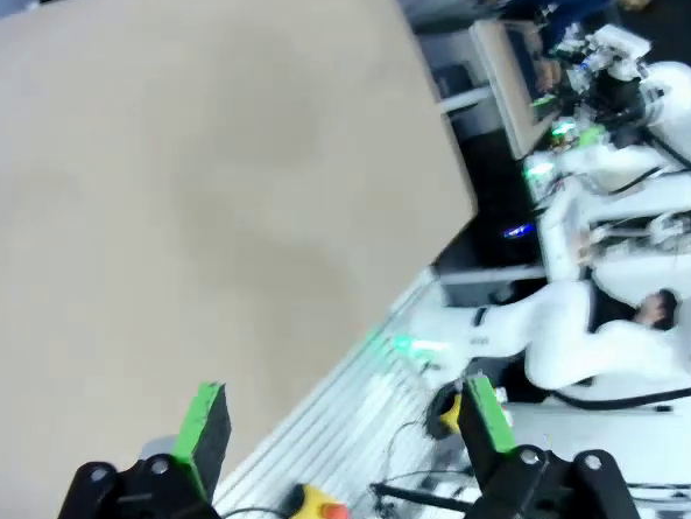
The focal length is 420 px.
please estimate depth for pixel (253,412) 49.4cm.
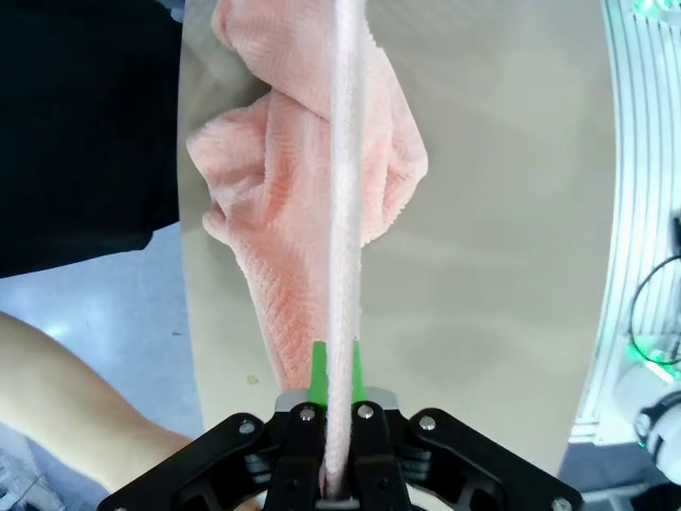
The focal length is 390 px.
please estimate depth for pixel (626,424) 57.5cm.
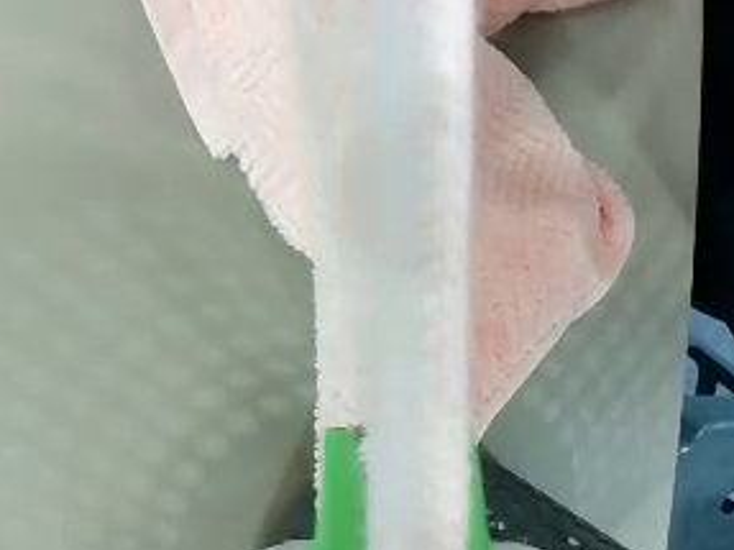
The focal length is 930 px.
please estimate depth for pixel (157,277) 46.3cm.
